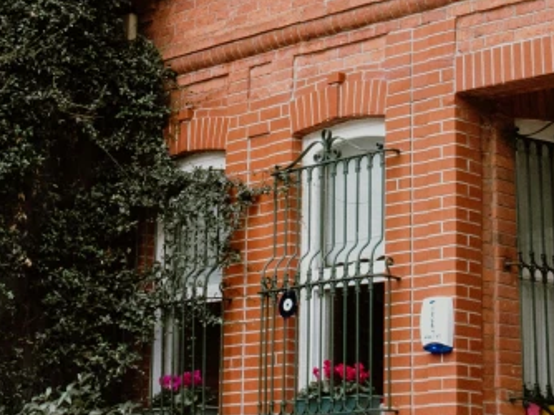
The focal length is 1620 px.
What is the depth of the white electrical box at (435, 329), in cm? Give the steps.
Opposite edges: (437, 297), (437, 354)
Actual span ~ 36.1 cm
Apparent span = 354 - 297 = 57 px
Depth = focal length * actual span / apparent span = 1620 * 36.1 / 57 = 1026.0 cm
